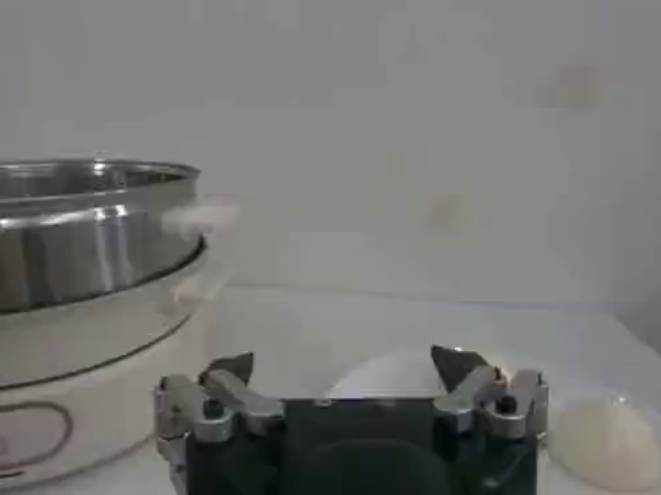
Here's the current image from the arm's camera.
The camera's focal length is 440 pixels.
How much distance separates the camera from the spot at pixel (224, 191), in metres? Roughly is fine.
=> around 0.69 m
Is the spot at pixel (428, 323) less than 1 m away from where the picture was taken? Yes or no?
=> yes
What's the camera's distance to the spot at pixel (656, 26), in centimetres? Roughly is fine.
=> around 56 cm
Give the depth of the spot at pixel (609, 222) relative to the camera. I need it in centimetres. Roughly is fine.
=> around 63 cm
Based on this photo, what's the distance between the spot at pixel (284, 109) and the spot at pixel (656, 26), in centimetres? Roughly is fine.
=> around 49 cm
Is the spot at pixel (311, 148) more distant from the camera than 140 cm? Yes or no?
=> no
